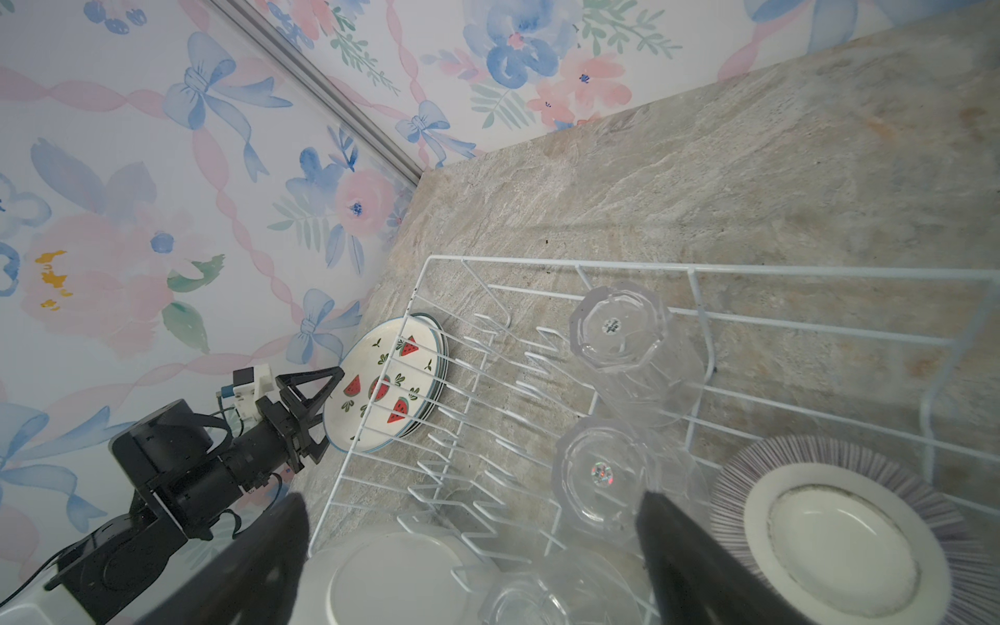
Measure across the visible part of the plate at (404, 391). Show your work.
Actual span ≈ 23.5 cm
Edge pixels: (330, 440), (441, 329)
Span in the image = sqrt((441 - 330)^2 + (440 - 329)^2) = 157 px
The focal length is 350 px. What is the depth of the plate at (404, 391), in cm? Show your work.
Distance = focal length * actual span / span in the image = 350 * 23.5 / 157 = 52.4 cm
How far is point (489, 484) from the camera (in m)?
0.388
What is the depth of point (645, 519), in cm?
9.2
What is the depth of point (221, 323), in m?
0.600
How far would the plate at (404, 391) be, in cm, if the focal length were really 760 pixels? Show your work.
Distance = focal length * actual span / span in the image = 760 * 23.5 / 157 = 113.8 cm
